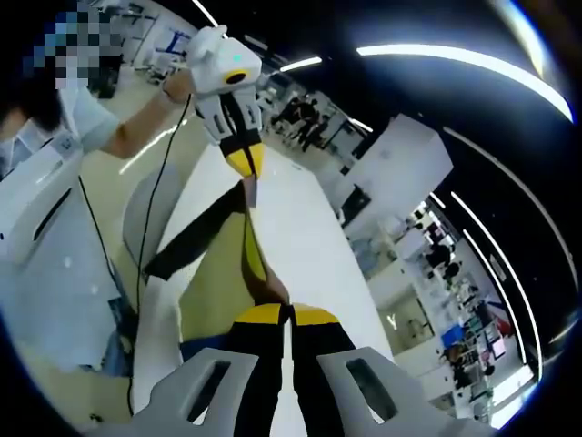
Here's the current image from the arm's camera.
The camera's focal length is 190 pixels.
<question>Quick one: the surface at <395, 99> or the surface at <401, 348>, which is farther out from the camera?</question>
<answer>The surface at <395, 99>.</answer>
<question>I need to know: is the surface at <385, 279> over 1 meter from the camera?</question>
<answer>Yes.</answer>
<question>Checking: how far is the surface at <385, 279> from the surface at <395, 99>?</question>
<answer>3.45 meters.</answer>
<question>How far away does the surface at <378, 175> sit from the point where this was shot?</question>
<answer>3.00 meters.</answer>
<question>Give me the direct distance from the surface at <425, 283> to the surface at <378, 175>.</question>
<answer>1.93 meters.</answer>
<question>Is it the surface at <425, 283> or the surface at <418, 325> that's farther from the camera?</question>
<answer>The surface at <418, 325>.</answer>
